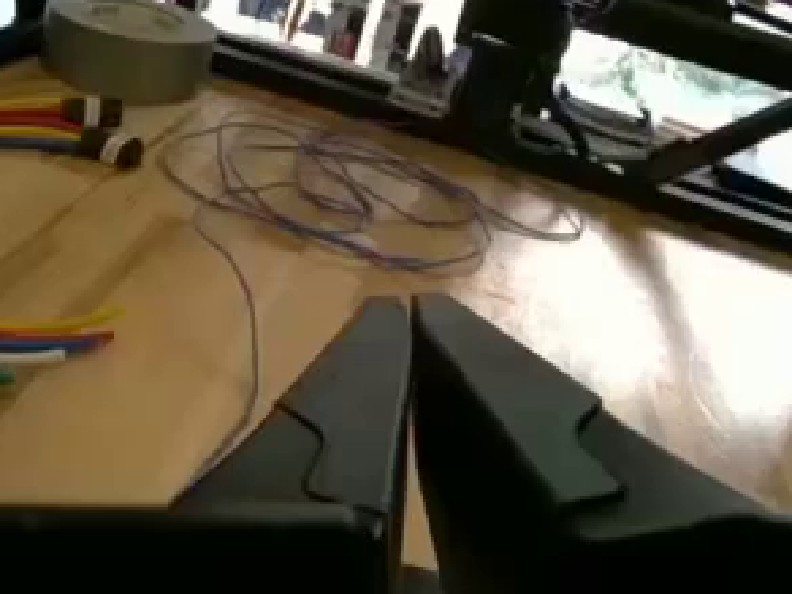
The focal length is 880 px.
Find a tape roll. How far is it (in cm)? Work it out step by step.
Location: (126, 42)
Edges: (45, 30), (207, 64)
Size in pixels = √((207 − 45)² + (64 − 30)²) = 166 px
Real size ≈ 12.6 cm
Distance = focal length × real size ÷ size in pixels = 880 × 12.6 ÷ 166 = 66.8 cm
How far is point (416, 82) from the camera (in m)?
0.815
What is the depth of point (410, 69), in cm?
83.9
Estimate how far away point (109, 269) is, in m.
0.448
